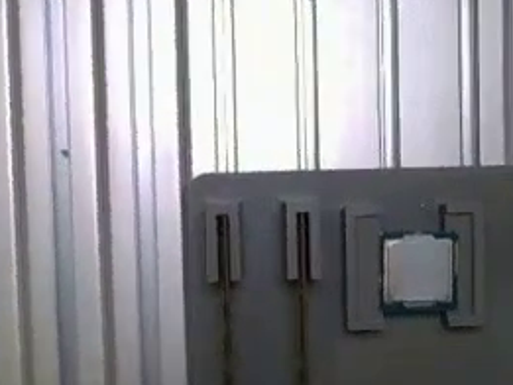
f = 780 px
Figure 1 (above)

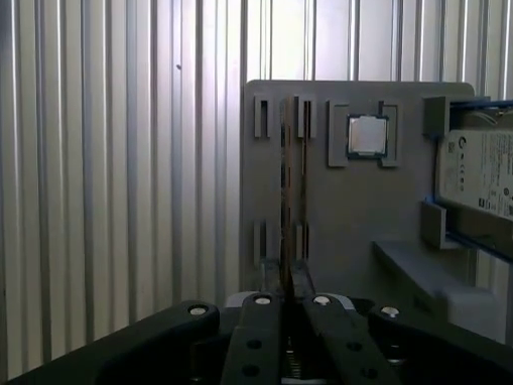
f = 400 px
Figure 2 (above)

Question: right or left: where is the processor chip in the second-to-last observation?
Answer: right

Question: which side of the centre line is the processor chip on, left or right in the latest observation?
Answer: right

